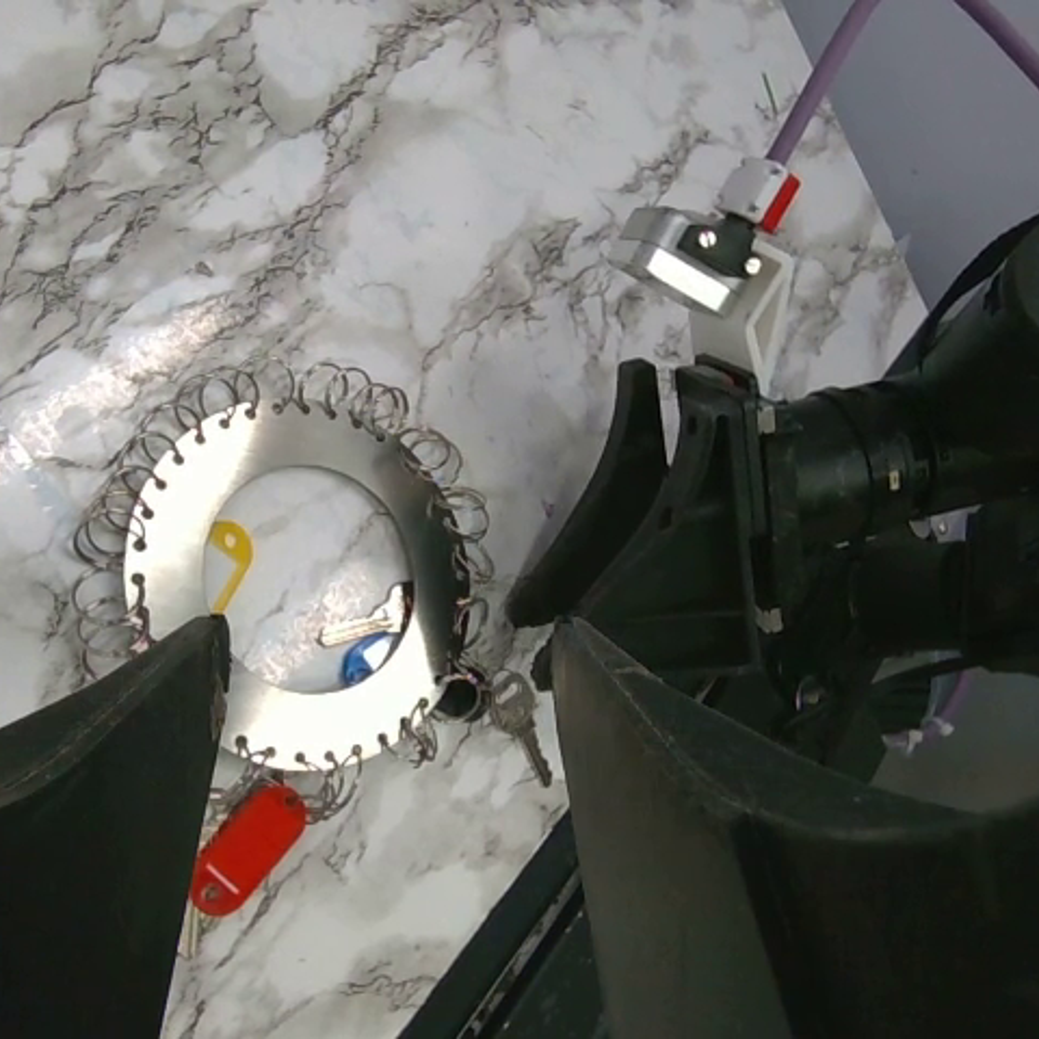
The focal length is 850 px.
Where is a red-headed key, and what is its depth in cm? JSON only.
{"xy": [252, 843], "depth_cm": 28.9}
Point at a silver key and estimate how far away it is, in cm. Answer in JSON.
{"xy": [386, 622], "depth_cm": 34.2}
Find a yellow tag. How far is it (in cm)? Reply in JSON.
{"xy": [228, 535], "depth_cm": 31.0}
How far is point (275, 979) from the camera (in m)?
0.298
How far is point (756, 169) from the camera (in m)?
0.272
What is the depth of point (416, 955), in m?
0.330
